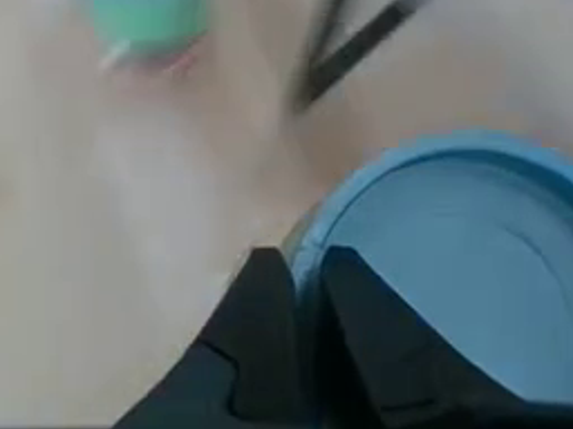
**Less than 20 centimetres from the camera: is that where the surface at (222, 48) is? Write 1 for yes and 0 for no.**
0

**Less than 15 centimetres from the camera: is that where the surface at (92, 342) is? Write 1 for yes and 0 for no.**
0

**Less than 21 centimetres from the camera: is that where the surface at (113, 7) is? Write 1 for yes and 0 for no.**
0

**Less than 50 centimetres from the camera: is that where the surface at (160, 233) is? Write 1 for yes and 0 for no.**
1

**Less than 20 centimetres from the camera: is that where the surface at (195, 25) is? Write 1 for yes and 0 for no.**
0

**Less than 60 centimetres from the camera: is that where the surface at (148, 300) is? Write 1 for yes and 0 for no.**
1

